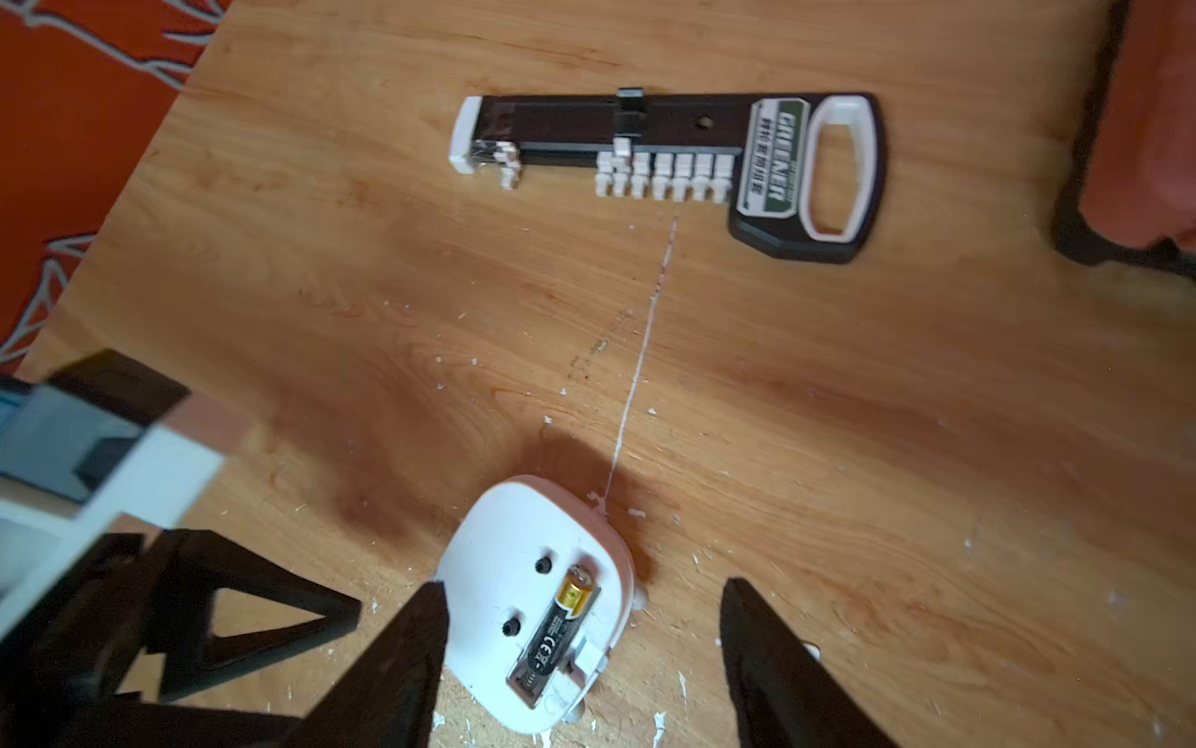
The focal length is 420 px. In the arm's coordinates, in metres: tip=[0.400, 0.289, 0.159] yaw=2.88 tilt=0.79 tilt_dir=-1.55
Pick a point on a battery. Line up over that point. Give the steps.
Battery: at (570, 603)
Going straight down, the gripper lands at: (657, 543)
Error right in the image ~ -0.036 m
Error up in the image ~ -0.022 m
Image right, in the arm's axes = (cos(yaw), sin(yaw)) = (cos(2.88), sin(2.88)) = (-0.966, 0.259)
Image up, in the arm's axes = (-sin(yaw), cos(yaw)) = (-0.259, -0.966)
Move = error right * image right + error up * image up = -0.036 * (-0.966, 0.259) + (-0.022) * (-0.259, -0.966) = (0.040, 0.012) m
New position = tip + move = (0.400, 0.289) + (0.040, 0.012) = (0.440, 0.301) m
Distance to move = sqrt(0.040**2 + 0.012**2) = 0.042 m
Already lined up (within 0.02 m)? 0.042 >= 0.02, so no
